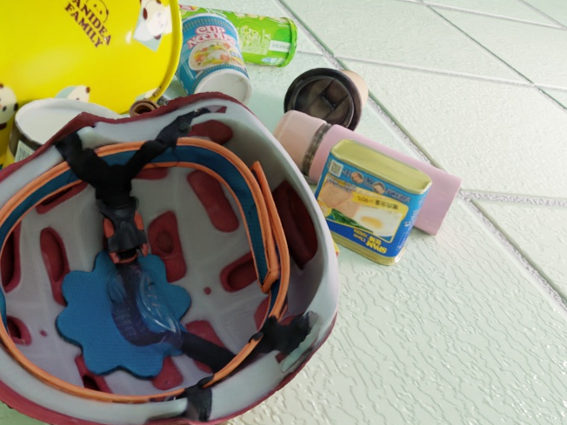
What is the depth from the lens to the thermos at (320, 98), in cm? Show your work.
Opposite edges: (290, 84), (364, 104)
True size parallel to the image plane ≈ 9.3 cm
Size in pixels = √((364 - 290)² + (104 - 84)²) = 77 px
Focal length ≈ 800 px
Distance = focal length × true size / size in pixels = 800 × 9.3 / 77 = 96.6 cm
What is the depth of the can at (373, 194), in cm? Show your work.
Opposite edges: (318, 180), (414, 223)
True size parallel to the image plane ≈ 10.1 cm
Size in pixels = √((414 - 318)² + (223 - 180)²) = 105 px
Distance = focal length × true size / size in pixels = 800 × 10.1 / 105 = 77.0 cm
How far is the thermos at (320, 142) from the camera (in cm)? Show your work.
Opposite edges: (274, 131), (449, 207)
True size parallel to the image plane ≈ 20.4 cm
Size in pixels = √((449 - 274)² + (207 - 131)²) = 191 px
Distance = focal length × true size / size in pixels = 800 × 20.4 / 191 = 85.4 cm
